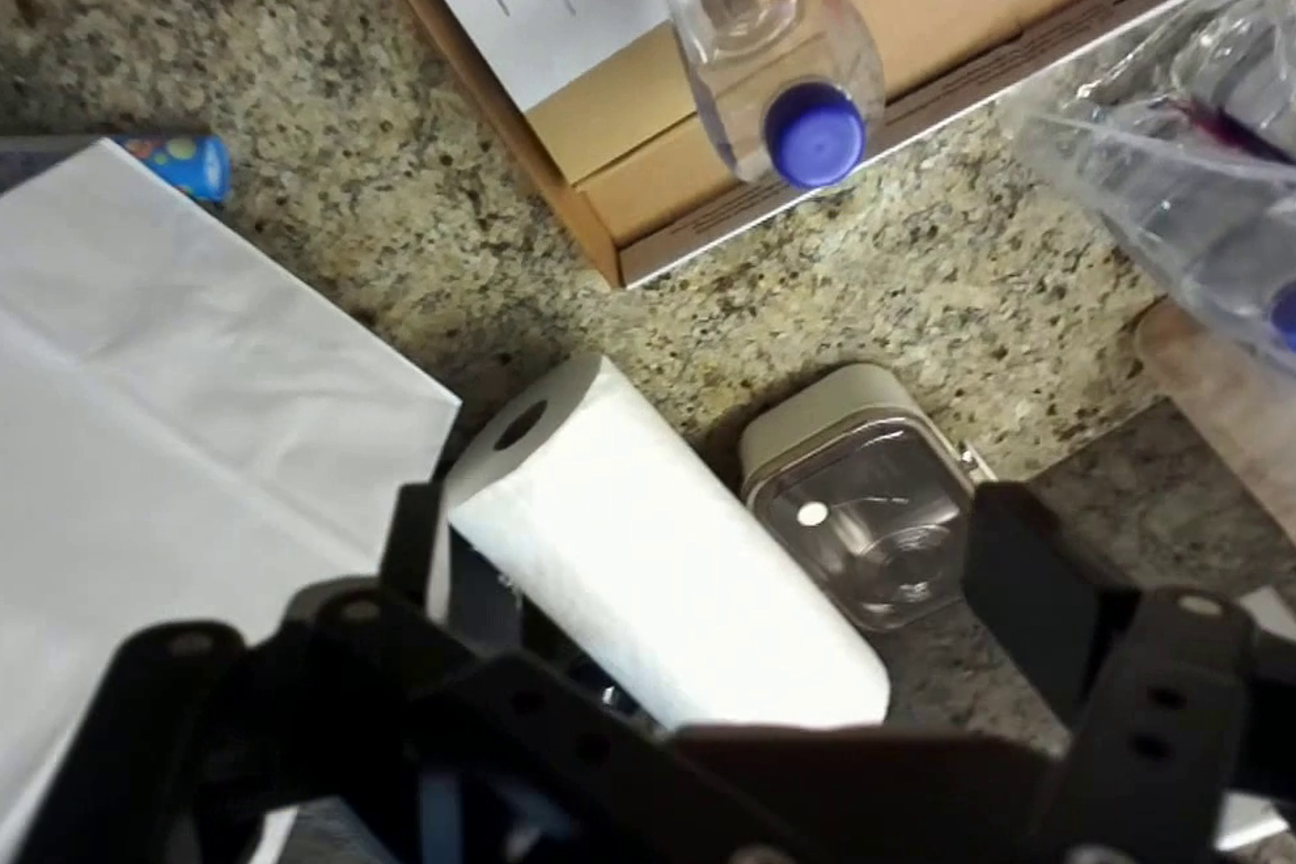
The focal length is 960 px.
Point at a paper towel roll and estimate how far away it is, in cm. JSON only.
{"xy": [657, 559], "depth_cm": 54.6}
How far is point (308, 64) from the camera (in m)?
0.50
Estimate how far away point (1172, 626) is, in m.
0.11
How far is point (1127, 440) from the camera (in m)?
0.64
